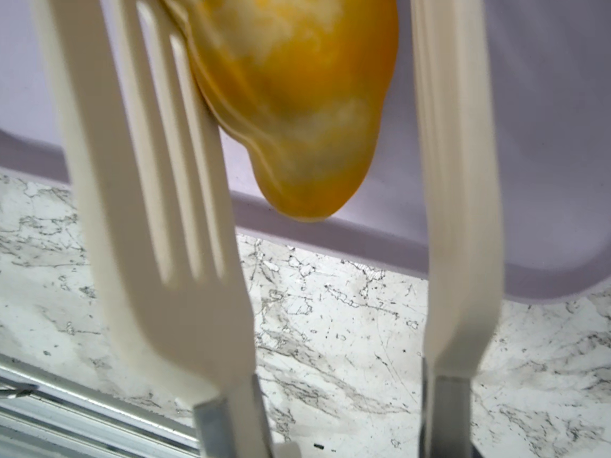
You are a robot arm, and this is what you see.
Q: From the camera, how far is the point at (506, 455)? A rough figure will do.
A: That's 20cm.
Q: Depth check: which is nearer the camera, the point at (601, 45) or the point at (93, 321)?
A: Pretty sure it's the point at (601, 45).
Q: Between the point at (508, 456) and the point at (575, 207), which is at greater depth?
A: That would be the point at (508, 456).
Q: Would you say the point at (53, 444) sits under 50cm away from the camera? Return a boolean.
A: true
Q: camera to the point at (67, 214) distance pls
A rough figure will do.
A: Looks like 17cm.
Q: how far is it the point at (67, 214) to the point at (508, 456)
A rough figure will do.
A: Somewhere around 27cm.
